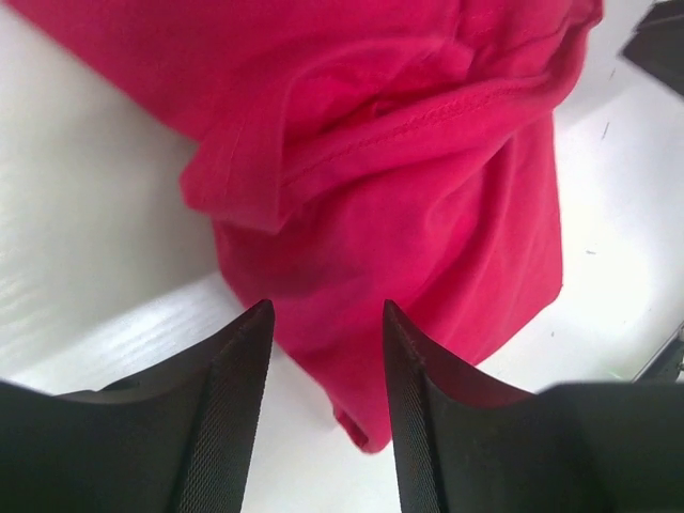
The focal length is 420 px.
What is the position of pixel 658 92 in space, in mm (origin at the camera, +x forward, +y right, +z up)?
(314, 240, 127)

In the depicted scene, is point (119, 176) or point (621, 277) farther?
point (621, 277)

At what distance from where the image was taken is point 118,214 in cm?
13.6

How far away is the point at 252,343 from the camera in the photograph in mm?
119

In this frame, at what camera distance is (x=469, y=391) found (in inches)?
2.87

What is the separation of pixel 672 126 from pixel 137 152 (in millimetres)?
409

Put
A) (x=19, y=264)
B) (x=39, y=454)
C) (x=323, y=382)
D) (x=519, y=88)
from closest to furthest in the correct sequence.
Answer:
(x=39, y=454)
(x=19, y=264)
(x=519, y=88)
(x=323, y=382)

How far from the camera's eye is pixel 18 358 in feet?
0.435

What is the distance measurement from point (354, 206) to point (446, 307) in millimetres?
74

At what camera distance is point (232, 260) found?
0.478 ft

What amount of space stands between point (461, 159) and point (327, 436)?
0.159m

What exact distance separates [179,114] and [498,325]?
0.609 ft

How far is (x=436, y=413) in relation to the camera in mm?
66

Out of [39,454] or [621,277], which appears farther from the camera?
[621,277]

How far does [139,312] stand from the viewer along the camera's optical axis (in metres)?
0.149

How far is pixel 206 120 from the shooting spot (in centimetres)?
13.0

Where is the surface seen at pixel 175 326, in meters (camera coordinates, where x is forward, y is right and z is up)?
(0.158, -0.063, -0.025)

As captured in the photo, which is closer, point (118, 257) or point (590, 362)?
point (118, 257)

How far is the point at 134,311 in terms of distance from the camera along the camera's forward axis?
0.485 feet

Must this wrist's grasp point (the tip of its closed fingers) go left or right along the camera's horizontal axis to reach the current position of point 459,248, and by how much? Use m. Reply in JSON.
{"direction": "right", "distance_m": 0.059}

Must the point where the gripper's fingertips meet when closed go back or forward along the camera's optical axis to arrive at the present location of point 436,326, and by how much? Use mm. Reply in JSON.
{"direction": "forward", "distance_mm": 38}

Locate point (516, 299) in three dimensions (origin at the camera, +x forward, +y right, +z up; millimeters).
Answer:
(236, 98, -22)

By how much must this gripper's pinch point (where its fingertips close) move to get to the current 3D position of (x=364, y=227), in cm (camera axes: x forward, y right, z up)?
(-0.3, 1.4, 2.8)

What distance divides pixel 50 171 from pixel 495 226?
0.558 feet

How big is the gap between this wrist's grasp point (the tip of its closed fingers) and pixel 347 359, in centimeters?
4.0

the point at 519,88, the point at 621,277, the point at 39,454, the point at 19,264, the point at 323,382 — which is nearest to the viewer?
the point at 39,454

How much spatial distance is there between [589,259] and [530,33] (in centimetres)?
23.0
